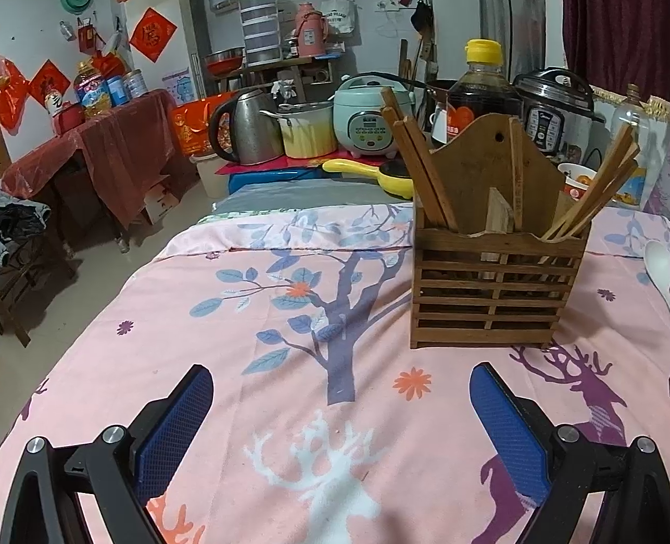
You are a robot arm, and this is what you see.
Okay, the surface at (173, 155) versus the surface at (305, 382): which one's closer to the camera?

That would be the surface at (305, 382).

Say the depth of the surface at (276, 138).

It's roughly 0.858 meters from the lens.

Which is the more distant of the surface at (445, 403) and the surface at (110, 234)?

The surface at (110, 234) lies farther out.

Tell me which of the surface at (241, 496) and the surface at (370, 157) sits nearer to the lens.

The surface at (241, 496) is the nearer one.

